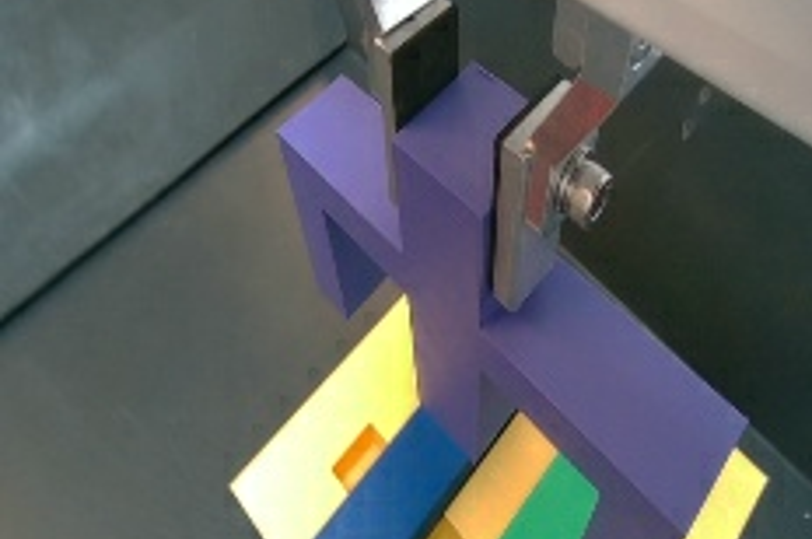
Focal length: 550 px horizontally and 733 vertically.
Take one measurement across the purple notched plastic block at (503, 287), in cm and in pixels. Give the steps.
Physical size ≈ 15.7 cm
Edge pixels: (329, 87), (697, 510)
Apparent size = √((697 − 329)² + (510 − 87)²) = 561 px
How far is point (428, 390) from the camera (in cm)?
20.7
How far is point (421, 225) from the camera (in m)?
0.148
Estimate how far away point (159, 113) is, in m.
0.461
